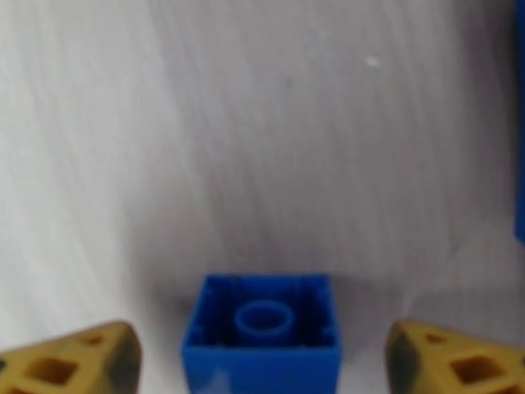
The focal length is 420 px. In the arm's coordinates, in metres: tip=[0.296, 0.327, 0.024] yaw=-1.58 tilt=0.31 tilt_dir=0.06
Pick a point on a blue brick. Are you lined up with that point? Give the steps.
Blue brick: at (262, 350)
Spot straight below the gripper: (278, 344)
Gap right in the picture ≈ -0.004 m
Gap up in the picture ≈ 0.011 m
Picture right, in the arm's axes = (cos(yaw), sin(yaw)) = (cos(-1.58), sin(-1.58)) = (-0.009, -1.000)
Picture up, in the arm's axes = (-sin(yaw), cos(yaw)) = (1.000, -0.009)
Move = gap right × picture right + gap up × picture up = -0.004 × (-0.009, -1.000) + 0.011 × (1.000, -0.009) = (0.011, 0.004) m
New position = tip + move = (0.296, 0.327) + (0.011, 0.004) = (0.307, 0.331) m
Distance to move = √(0.011² + 0.004²) = 0.012 m
Lined up (within 0.02 m)? 0.012 < 0.02, so yes
